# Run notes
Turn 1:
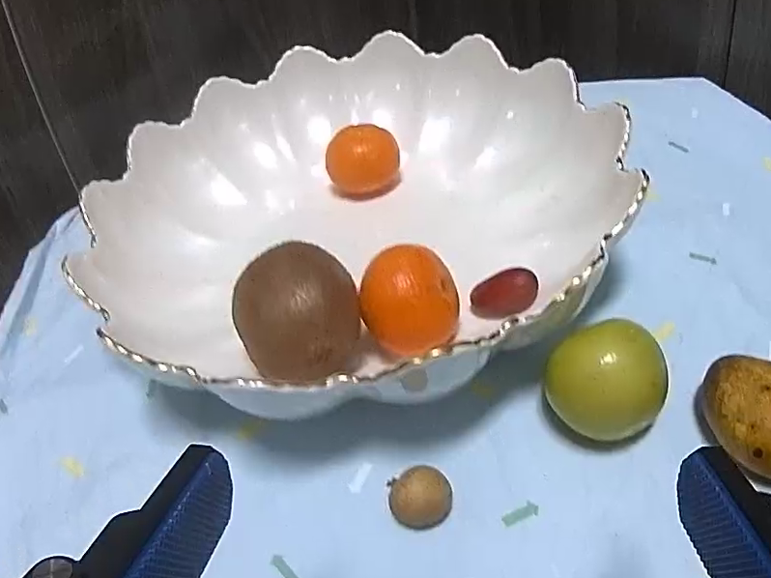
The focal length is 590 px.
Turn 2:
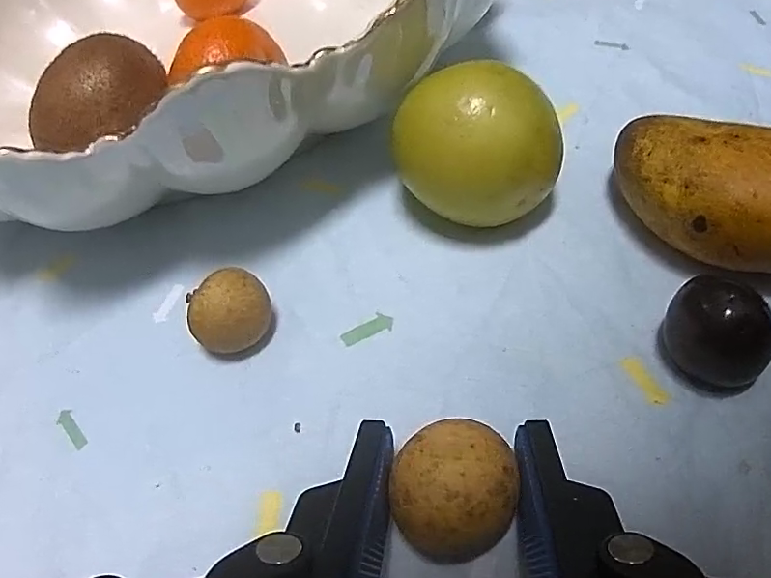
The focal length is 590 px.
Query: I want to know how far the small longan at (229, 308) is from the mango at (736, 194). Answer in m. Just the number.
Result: 0.132
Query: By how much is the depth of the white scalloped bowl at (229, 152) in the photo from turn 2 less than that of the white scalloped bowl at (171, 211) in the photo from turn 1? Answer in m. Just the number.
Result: 0.172
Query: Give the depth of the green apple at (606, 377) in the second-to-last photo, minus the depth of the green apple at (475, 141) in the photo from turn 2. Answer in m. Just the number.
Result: 0.057
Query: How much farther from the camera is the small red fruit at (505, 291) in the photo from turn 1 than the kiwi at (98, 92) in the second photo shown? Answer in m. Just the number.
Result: 0.112
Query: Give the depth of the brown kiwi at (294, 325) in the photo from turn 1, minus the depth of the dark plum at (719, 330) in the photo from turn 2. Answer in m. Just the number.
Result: 0.088
